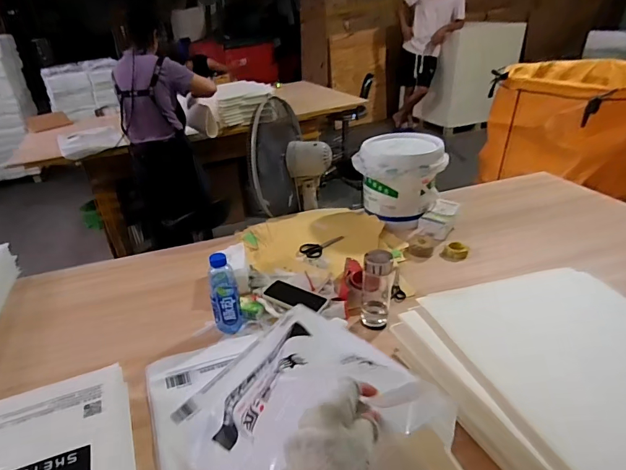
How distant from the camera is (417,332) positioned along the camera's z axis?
82.7cm

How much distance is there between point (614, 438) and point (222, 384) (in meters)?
0.748

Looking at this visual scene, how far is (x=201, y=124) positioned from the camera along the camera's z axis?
2.332m

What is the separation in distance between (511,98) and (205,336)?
1867 mm

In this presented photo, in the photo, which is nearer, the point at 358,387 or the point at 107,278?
the point at 358,387

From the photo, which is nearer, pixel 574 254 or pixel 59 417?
pixel 59 417

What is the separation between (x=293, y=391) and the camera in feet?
1.871

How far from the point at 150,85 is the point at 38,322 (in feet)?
4.516

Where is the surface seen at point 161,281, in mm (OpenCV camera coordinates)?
(-438, 133, 1129)

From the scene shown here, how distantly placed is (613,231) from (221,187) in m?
1.952

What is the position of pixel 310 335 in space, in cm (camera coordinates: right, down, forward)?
(-0.9, 18.4, 74.2)

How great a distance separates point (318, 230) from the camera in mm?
1331

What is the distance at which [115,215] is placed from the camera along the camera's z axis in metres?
2.430

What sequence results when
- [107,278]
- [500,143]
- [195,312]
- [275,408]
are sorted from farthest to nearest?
[500,143], [107,278], [195,312], [275,408]

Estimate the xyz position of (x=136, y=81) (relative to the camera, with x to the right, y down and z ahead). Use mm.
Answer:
(-857, -732, 1966)

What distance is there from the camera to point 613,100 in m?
1.936

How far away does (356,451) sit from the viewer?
0.355 metres

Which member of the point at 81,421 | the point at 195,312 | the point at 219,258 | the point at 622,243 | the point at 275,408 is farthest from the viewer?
the point at 622,243

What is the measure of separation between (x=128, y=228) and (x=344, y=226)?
5.645 feet

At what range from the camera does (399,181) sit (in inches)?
51.08

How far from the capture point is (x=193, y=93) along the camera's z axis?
213.4 centimetres

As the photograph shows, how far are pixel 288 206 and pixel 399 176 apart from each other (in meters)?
0.457

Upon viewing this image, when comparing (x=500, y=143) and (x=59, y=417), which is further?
(x=500, y=143)
